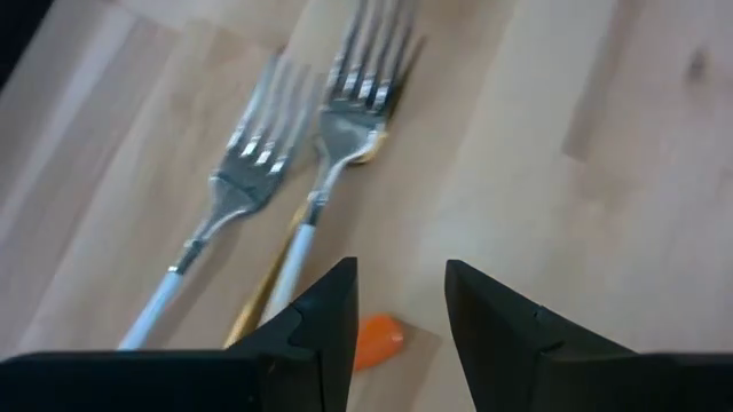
Compared with the jaws, the gold handle near [259, 300] is off to the left.
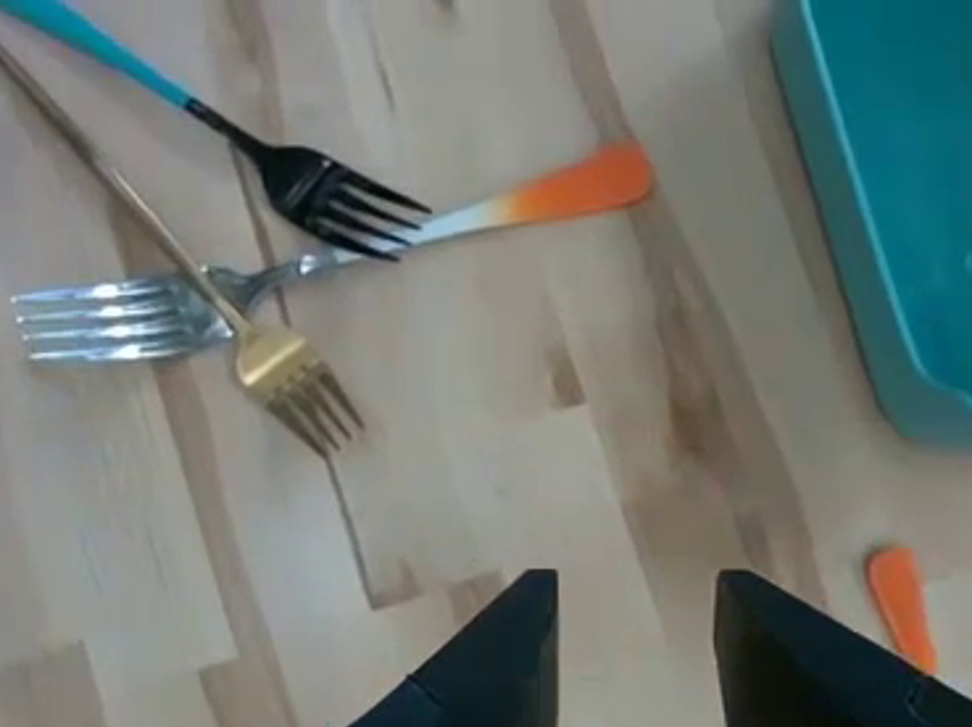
Compared with the jaws, the orange-handled fork near [451, 225] is off to the left.
